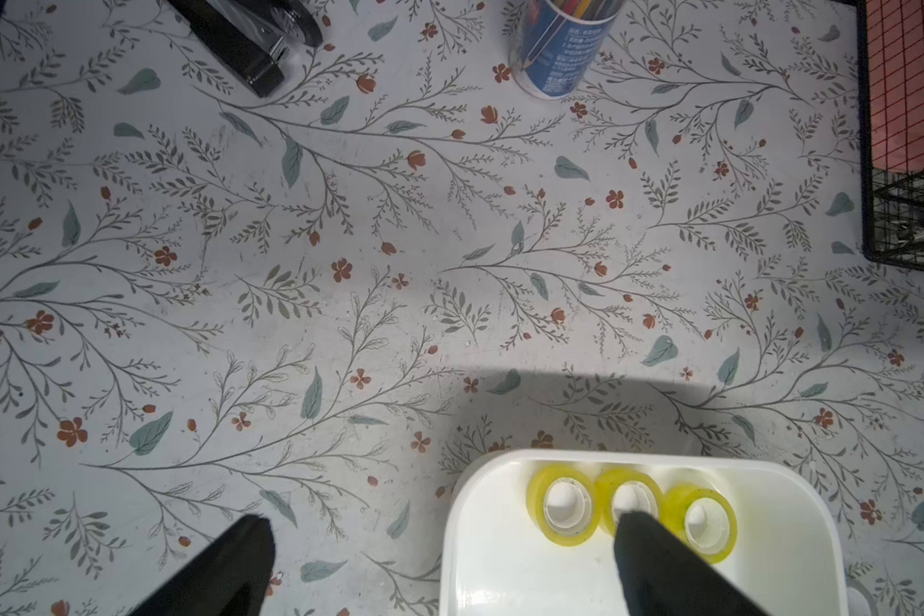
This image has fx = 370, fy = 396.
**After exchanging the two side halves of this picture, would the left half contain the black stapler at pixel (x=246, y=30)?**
No.

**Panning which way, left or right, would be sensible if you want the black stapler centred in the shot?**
Left.

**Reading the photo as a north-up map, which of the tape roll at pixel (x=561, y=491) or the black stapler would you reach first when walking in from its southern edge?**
The tape roll.

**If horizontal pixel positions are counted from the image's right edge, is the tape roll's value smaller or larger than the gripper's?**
Smaller.

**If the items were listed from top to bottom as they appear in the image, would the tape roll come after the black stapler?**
Yes.

